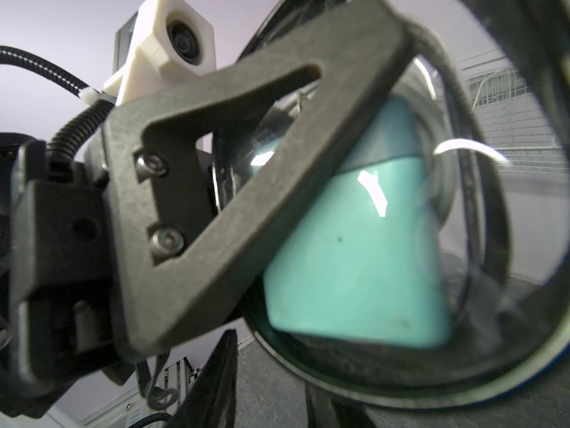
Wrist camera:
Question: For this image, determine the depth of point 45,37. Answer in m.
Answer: 0.407 metres

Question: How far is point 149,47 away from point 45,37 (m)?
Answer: 0.569 metres

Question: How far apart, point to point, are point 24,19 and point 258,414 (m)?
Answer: 0.797 metres

